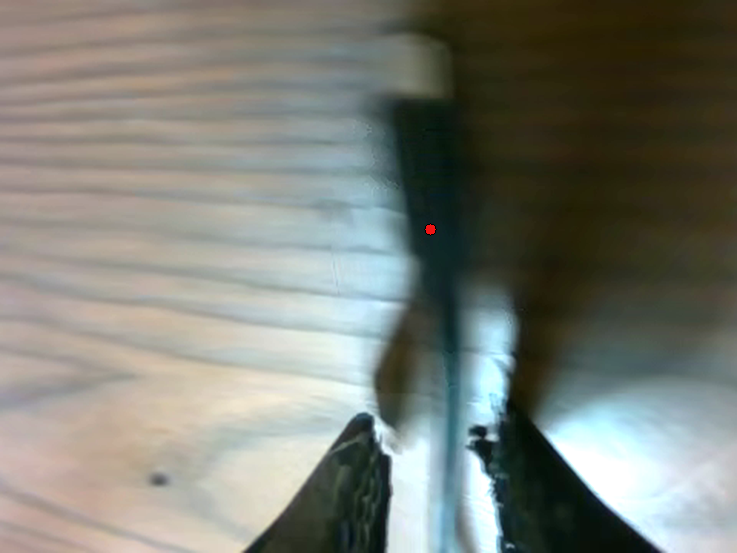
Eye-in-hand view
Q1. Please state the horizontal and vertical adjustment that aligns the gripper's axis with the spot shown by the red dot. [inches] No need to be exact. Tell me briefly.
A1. Shift 0 in right and 2 in up.

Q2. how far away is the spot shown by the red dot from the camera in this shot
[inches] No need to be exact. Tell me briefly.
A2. About 3 in.

